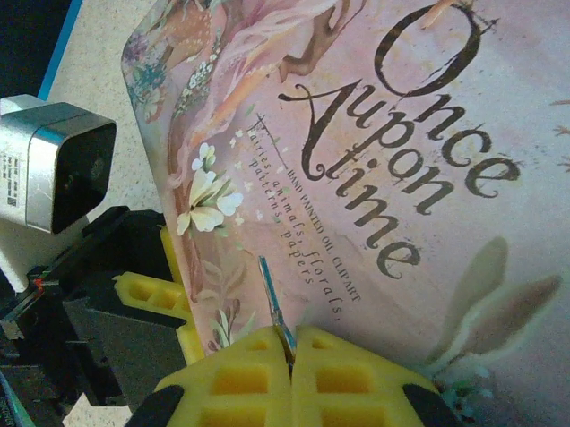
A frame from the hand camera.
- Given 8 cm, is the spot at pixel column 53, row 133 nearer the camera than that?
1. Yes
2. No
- 2.
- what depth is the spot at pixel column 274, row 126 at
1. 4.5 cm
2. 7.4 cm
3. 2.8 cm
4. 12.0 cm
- 4.
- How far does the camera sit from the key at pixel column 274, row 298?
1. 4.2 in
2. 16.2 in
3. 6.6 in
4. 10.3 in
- 1.
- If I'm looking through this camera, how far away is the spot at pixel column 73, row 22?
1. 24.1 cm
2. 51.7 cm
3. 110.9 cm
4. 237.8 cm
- 2.
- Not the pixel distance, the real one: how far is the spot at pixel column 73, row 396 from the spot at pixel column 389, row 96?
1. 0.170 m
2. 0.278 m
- 1.
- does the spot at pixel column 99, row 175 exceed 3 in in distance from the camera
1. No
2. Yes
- 2.
